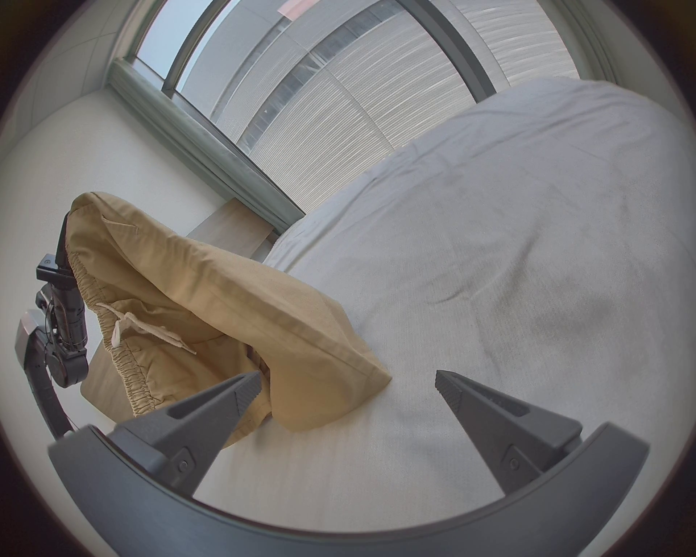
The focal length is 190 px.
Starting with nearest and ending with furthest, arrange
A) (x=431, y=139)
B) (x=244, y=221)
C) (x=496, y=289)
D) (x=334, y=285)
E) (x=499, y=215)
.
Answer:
(x=496, y=289)
(x=499, y=215)
(x=334, y=285)
(x=431, y=139)
(x=244, y=221)

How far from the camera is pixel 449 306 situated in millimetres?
164

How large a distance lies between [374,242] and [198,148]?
143.2 centimetres

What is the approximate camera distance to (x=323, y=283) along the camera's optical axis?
0.38m

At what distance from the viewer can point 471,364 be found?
0.392 ft

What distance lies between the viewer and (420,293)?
20.0 centimetres

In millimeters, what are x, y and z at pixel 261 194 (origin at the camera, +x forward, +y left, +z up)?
(1139, 580, 572)

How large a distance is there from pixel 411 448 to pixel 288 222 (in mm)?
1392

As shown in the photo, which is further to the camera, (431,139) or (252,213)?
(252,213)

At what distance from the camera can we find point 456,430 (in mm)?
97

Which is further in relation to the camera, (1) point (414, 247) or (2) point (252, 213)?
(2) point (252, 213)

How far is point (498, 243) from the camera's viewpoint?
159 millimetres

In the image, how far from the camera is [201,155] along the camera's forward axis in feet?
3.04

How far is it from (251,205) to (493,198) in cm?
140.8

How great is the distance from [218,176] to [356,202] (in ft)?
3.70

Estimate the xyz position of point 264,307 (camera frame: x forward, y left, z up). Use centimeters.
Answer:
(12.0, 5.6, -1.9)

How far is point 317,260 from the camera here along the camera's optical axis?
1.599 feet

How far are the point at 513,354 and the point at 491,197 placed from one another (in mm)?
208

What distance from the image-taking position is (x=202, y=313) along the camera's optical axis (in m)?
0.12

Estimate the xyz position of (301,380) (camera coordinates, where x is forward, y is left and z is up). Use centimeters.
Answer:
(13.5, 3.7, -8.0)

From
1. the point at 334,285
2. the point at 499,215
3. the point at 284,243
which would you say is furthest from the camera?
the point at 284,243

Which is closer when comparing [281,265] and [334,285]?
[334,285]

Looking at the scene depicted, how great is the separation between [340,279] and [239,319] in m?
0.23
